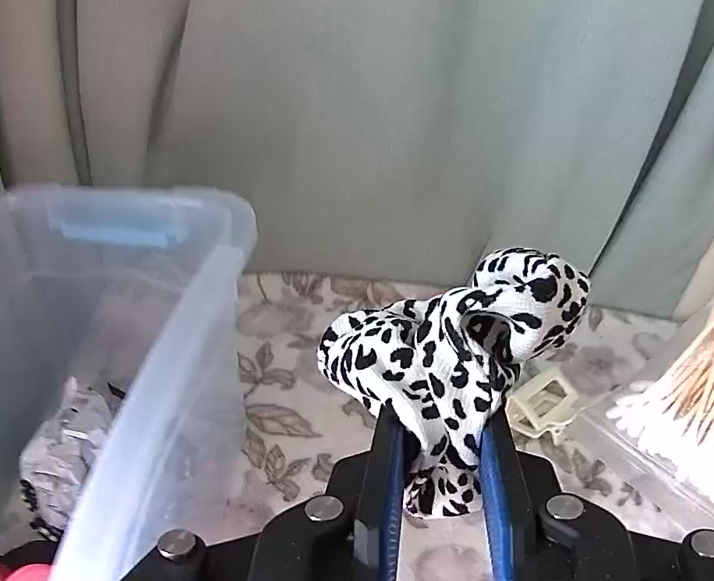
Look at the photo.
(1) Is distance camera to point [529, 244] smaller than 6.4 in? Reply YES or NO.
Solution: NO
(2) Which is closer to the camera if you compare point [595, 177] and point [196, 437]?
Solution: point [196, 437]
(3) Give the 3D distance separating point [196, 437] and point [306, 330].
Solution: 7.8 in
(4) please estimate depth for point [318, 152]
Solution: 13.8 in
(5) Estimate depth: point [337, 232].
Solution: 15.8 in
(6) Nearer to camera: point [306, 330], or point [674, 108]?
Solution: point [674, 108]
